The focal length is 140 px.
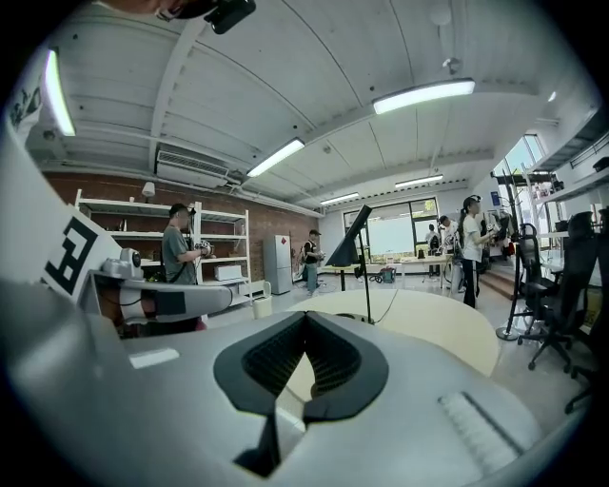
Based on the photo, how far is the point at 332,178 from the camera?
3221 mm

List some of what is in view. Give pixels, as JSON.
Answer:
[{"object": "lamp", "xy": [352, 238]}]

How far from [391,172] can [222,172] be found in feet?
11.23

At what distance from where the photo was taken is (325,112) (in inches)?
55.30

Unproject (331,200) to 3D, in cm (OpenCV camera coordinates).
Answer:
(67.9, -116.0, 383.6)

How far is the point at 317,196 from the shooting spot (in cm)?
380.9

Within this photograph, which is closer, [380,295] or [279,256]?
[380,295]

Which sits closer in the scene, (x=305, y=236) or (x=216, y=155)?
(x=216, y=155)

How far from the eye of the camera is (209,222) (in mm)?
2525

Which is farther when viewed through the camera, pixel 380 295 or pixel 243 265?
pixel 243 265

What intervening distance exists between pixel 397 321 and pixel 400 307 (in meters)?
0.14

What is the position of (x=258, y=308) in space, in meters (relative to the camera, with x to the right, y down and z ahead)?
(-0.637, 0.871, 1.736)

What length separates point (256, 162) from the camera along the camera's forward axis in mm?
2349

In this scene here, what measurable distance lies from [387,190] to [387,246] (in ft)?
5.87

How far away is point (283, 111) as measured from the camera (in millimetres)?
1362

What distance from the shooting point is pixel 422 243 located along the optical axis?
146.57 inches

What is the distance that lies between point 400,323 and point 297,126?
7.424 feet

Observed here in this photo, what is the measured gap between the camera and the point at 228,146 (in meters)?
1.83
